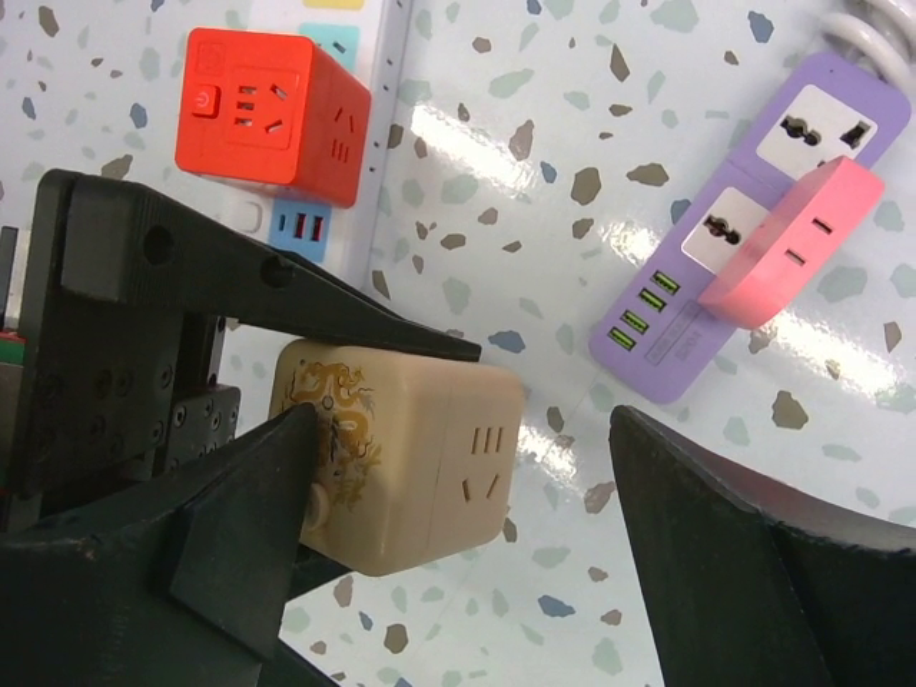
Which way, right or left, is the wrong direction to pan the camera to centre the plug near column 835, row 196? left
If the gripper's lateral error is its position minus the plug's, with leftward positive in the camera view, is that error positive or negative? positive
If the image were flipped left-to-right, on which side of the beige cube adapter would the purple power strip be, left or right? left
Sweeping your eyes across the image from left to right, which do you reach first, the beige cube adapter or the purple power strip? the beige cube adapter
Would a student be correct in claiming the camera is closer to the purple power strip than to the beige cube adapter? no
